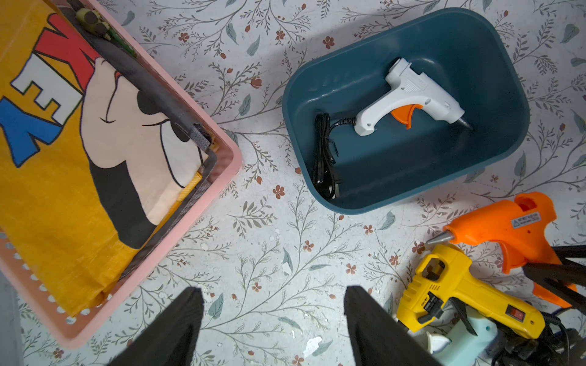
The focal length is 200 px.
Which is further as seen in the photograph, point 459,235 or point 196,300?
point 459,235

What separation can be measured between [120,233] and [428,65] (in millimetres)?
424

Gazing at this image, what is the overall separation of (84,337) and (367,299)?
10.64 inches

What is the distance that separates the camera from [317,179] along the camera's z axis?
0.812 ft

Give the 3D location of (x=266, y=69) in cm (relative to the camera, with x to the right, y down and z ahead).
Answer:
(-1.7, -14.7, 28.8)

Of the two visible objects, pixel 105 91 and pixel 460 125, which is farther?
pixel 460 125

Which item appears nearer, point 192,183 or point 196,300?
point 196,300

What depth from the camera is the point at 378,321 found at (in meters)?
0.07

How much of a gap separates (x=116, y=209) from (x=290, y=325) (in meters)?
0.24

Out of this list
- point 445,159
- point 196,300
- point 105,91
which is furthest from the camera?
point 445,159

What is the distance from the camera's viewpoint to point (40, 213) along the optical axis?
0.677ft

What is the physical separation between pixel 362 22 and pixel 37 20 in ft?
1.24

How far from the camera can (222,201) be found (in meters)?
0.28

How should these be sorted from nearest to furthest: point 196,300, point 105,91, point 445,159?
1. point 196,300
2. point 105,91
3. point 445,159

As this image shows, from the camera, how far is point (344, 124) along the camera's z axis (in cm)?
26.9

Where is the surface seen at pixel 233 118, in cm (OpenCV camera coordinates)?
(-6.3, -8.3, 28.7)

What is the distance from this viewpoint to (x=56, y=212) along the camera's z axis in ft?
0.68

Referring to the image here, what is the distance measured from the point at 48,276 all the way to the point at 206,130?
0.677 ft

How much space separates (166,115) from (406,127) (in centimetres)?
29.4

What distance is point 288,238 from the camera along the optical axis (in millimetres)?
276

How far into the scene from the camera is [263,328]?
0.27 metres

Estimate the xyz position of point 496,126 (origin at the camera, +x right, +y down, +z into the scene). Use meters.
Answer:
(0.258, -0.061, 0.243)

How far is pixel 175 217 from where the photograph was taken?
0.22 meters
